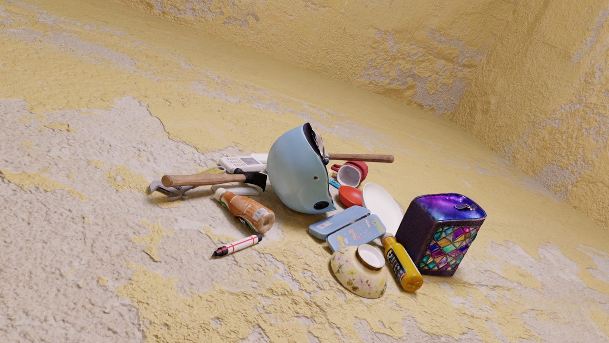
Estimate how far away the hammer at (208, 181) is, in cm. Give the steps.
Edge pixels: (162, 176), (266, 180)
True size parallel to the image plane ≈ 25.4 cm
Size in pixels = sqrt((266 - 162)^2 + (180 - 176)^2) = 104 px
Focal length ≈ 440 px
Distance from the camera = focal length * true size / size in pixels = 440 * 25.4 / 104 = 107.5 cm
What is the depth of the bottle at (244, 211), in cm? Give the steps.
Edge pixels: (214, 191), (272, 225)
True size parallel to the image plane ≈ 15.8 cm
Size in pixels = sqrt((272 - 214)^2 + (225 - 191)^2) = 67 px
Distance from the camera = focal length * true size / size in pixels = 440 * 15.8 / 67 = 103.8 cm
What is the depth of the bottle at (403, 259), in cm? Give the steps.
Edge pixels: (383, 235), (417, 290)
True size parallel to the image plane ≈ 16.5 cm
Size in pixels = sqrt((417 - 383)^2 + (290 - 235)^2) = 65 px
Distance from the camera = focal length * true size / size in pixels = 440 * 16.5 / 65 = 111.7 cm
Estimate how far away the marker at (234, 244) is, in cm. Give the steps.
Edge pixels: (212, 255), (262, 236)
True size parallel to the image plane ≈ 11.3 cm
Size in pixels = sqrt((262 - 212)^2 + (255 - 236)^2) = 53 px
Distance from the camera = focal length * true size / size in pixels = 440 * 11.3 / 53 = 93.8 cm
